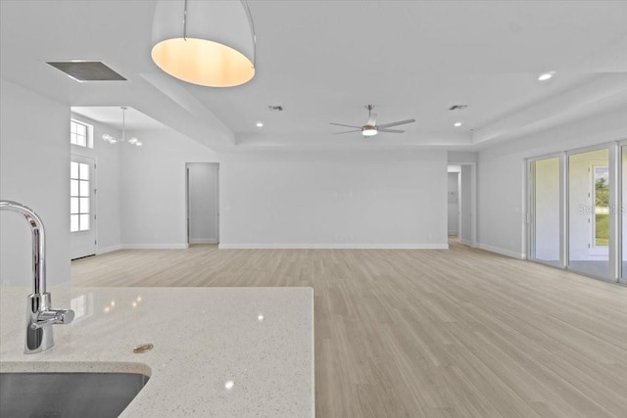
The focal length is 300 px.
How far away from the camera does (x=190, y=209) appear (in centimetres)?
961

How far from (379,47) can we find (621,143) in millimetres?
4723

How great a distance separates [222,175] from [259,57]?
5.89m

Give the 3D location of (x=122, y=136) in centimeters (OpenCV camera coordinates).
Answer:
(-483, -184, 761)

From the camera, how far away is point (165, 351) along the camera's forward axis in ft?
2.57

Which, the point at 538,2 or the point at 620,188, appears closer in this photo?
the point at 538,2

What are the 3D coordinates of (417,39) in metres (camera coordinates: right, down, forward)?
(0.91, -1.48, 2.62)

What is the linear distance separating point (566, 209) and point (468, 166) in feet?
12.1

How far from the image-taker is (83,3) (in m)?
2.19

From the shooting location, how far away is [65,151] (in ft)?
14.5

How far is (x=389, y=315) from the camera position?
3357mm

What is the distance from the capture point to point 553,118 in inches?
202

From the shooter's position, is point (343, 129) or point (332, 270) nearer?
point (332, 270)

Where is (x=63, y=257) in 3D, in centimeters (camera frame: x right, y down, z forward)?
(-366, 72, 439)

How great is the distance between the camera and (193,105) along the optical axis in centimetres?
499

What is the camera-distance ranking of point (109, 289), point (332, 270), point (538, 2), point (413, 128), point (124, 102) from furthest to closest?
point (413, 128)
point (332, 270)
point (124, 102)
point (538, 2)
point (109, 289)

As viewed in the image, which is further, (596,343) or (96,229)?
(96,229)

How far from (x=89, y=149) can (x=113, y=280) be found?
13.0 feet

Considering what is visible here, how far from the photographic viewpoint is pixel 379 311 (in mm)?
3475

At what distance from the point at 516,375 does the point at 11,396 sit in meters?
2.79

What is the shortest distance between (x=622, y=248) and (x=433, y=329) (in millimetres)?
4143

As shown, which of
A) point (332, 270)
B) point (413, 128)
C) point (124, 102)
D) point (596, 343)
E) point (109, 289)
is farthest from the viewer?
point (413, 128)

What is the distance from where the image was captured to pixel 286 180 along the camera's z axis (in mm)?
8453
